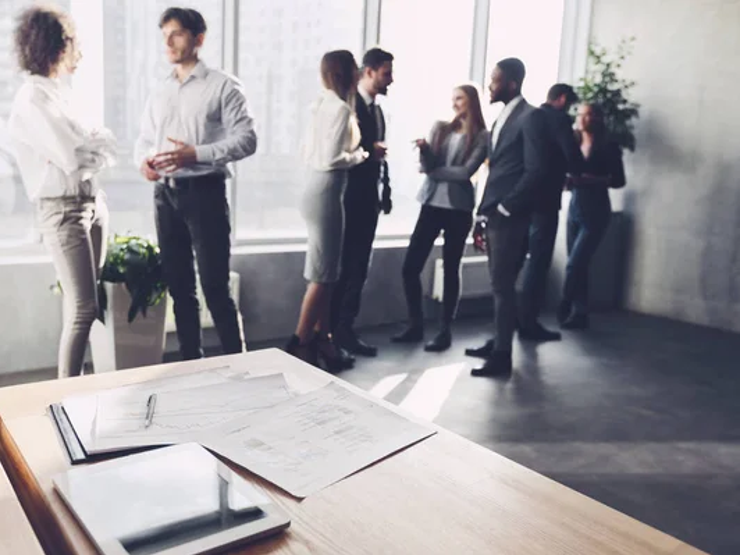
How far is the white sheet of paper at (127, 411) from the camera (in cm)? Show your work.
Edge pixels: (65, 413), (245, 375)
Actual size across the view ≈ 31.3 cm
Apparent size = √((245 − 65)² + (413 − 375)²) = 184 px
Focal length ≈ 710 px
Distance from the camera = focal length × actual size / apparent size = 710 × 31.3 / 184 = 120.8 cm
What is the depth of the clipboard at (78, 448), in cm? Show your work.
Edge pixels: (50, 404), (146, 449)
Actual size across the view ≈ 14.9 cm
Apparent size = √((146 − 50)² + (449 − 404)²) = 106 px
Distance from the camera = focal length × actual size / apparent size = 710 × 14.9 / 106 = 99.8 cm
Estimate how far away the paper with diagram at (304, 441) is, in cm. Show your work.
Edge pixels: (202, 442), (435, 431)
Actual size across the view ≈ 34.2 cm
Apparent size = √((435 − 202)² + (442 − 431)²) = 233 px
Distance from the camera = focal length × actual size / apparent size = 710 × 34.2 / 233 = 104.2 cm
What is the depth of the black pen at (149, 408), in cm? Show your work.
Edge pixels: (152, 393), (147, 428)
Actual size across the view ≈ 5.5 cm
Apparent size = √((152 − 147)² + (428 − 393)²) = 35 px
Distance from the camera = focal length × actual size / apparent size = 710 × 5.5 / 35 = 111.6 cm
